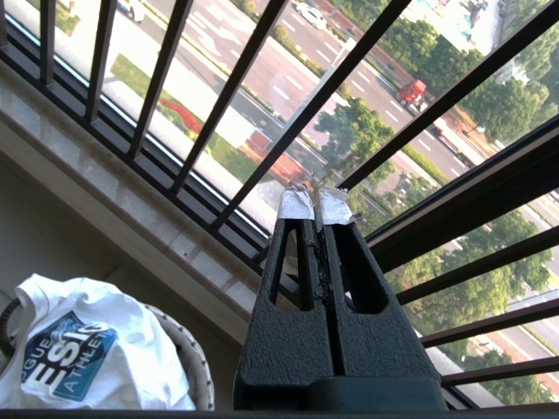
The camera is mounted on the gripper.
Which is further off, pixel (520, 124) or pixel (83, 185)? pixel (83, 185)
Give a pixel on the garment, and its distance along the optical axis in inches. (81, 348), 21.2 in
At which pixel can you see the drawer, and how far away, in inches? not visible
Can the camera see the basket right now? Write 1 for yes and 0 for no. 1
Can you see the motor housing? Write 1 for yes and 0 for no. 0
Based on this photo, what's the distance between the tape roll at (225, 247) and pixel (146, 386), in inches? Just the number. not found
